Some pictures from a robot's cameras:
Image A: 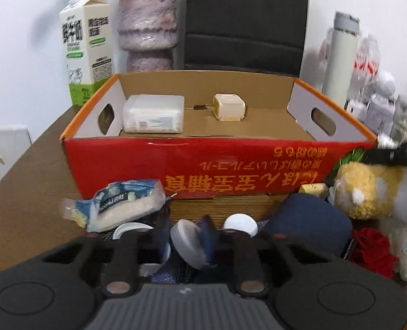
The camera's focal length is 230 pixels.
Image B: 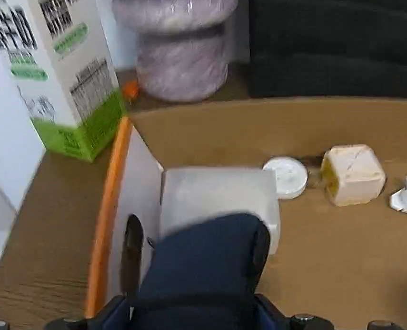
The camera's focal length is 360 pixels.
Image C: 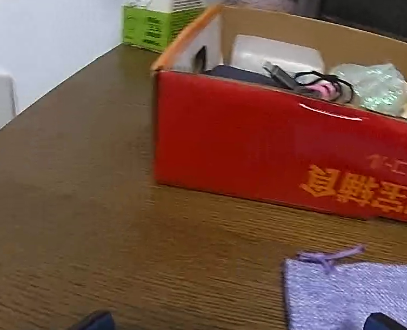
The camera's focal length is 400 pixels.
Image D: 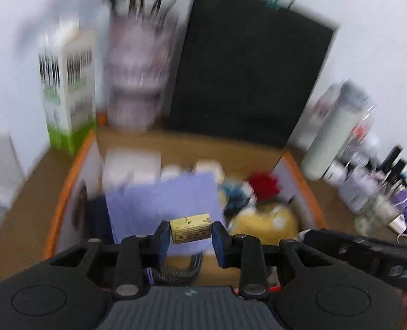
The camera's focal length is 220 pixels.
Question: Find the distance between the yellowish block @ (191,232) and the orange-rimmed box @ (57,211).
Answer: As the crow flies, the yellowish block @ (191,232) to the orange-rimmed box @ (57,211) is 14.6 cm.

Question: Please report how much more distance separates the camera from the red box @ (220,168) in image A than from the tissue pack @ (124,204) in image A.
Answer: From the viewpoint, the red box @ (220,168) in image A is farther than the tissue pack @ (124,204) in image A by approximately 3.7 cm.

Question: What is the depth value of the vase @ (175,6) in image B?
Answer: The estimated depth of the vase @ (175,6) in image B from the camera is 30.6 cm.

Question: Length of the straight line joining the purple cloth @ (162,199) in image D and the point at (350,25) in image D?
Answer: Measured in 3D, the distance from the purple cloth @ (162,199) in image D to the point at (350,25) in image D is 56.0 cm.

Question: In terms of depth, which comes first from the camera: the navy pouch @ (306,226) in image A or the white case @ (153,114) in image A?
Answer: Between the white case @ (153,114) in image A and the navy pouch @ (306,226) in image A, the nearer to the camera turns out to be the navy pouch.

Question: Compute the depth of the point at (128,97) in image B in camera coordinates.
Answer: Seen from the camera, the point at (128,97) in image B lies at a depth of 41.3 cm.

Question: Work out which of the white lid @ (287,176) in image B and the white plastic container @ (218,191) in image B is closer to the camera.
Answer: In the depth comparison of the white lid @ (287,176) in image B and the white plastic container @ (218,191) in image B, the closer one is the white plastic container.

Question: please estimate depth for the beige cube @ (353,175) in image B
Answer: The beige cube @ (353,175) in image B appears at a camera distance of 26.5 cm.

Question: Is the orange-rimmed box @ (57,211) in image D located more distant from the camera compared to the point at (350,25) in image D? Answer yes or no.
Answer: no

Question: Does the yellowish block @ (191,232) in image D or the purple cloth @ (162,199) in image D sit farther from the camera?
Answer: Between the yellowish block @ (191,232) in image D and the purple cloth @ (162,199) in image D, the greater distance from the camera belongs to the purple cloth.

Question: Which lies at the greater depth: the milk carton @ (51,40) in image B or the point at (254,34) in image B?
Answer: Comparing the milk carton @ (51,40) in image B with the point at (254,34) in image B, the object at greater depth is the point at (254,34) in image B.

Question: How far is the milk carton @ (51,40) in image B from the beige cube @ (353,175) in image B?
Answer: The vector from the milk carton @ (51,40) in image B to the beige cube @ (353,175) in image B has a length of 26.0 cm.

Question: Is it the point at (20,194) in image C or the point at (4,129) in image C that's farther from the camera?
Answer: Checking the point at (20,194) in image C against the point at (4,129) in image C, the farther from the camera turns out to be the point at (4,129) in image C.

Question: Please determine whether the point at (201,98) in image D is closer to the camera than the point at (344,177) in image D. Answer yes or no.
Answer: yes

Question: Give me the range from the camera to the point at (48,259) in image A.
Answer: Along the camera's viewing axis, the point at (48,259) in image A is 6.6 cm out.

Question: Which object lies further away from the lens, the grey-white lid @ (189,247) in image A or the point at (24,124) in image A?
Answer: Seen from the camera, of the grey-white lid @ (189,247) in image A and the point at (24,124) in image A the further one is the point at (24,124) in image A.

